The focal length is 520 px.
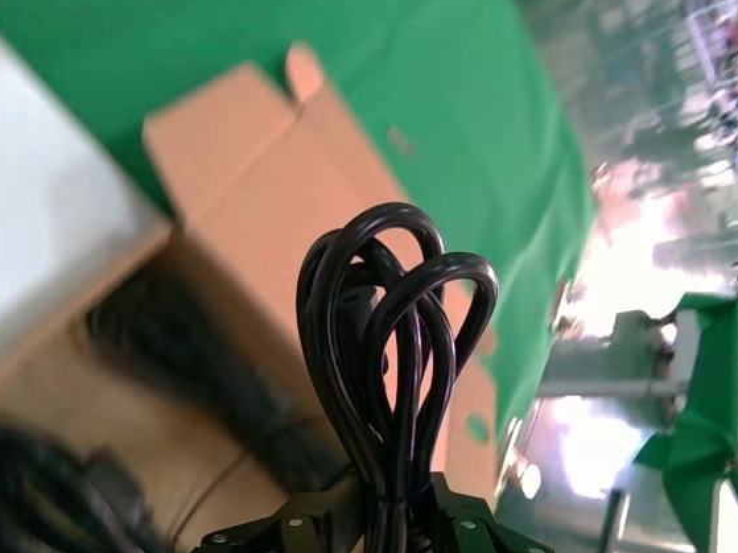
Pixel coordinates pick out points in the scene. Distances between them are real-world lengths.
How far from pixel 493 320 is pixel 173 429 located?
33.6 cm

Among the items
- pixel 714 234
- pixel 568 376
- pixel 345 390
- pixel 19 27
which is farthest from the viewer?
pixel 714 234

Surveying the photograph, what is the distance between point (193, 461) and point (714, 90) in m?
6.515

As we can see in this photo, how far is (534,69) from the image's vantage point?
687 millimetres

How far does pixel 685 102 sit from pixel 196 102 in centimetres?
533.6

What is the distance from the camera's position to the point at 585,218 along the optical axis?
0.722m

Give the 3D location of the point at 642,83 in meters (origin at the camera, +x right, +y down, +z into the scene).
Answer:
(2.000, -1.410, 3.806)

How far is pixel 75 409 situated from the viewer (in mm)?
237

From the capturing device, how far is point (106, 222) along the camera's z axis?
265 millimetres

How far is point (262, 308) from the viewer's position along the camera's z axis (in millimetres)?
257

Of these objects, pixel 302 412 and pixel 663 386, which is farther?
pixel 663 386

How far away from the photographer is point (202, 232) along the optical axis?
24.3 cm

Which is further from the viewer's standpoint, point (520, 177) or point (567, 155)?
point (567, 155)

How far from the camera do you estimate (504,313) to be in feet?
1.746

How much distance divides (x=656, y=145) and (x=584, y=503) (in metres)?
2.760

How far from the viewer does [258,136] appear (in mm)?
316

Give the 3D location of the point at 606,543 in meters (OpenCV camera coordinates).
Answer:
(1.099, 1.234, 2.328)

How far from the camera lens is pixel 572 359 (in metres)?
2.421

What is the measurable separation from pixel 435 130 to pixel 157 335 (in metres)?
0.342

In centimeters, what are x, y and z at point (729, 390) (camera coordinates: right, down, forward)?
(91.9, 29.0, 129.6)

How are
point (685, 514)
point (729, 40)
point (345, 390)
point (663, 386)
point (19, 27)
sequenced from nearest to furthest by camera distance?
point (345, 390)
point (19, 27)
point (685, 514)
point (663, 386)
point (729, 40)

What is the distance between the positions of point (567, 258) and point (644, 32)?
4303mm
